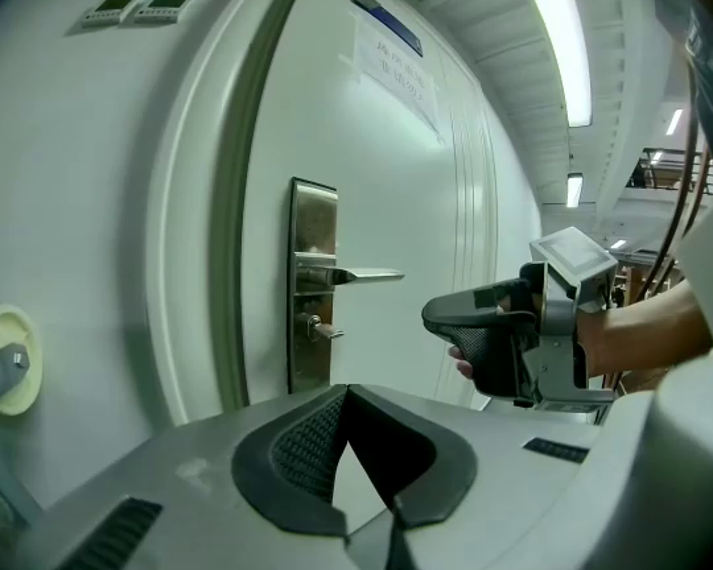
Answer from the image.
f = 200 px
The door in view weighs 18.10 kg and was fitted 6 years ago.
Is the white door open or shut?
The door looks shut.

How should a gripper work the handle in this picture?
Hold it towards its free end and press it down gently, without pulling sideways.

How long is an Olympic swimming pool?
50 metres

Check which of the lever at (357, 275) and the small key at (321, 331) is farther from the camera.
the small key

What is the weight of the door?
The door weighs 18.10 kg.

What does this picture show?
A wide-angle view past dark gripper jaws shows a pale door with a metal handle and lock, a paper notice above, and a person's arm holding a gripper device on the right.

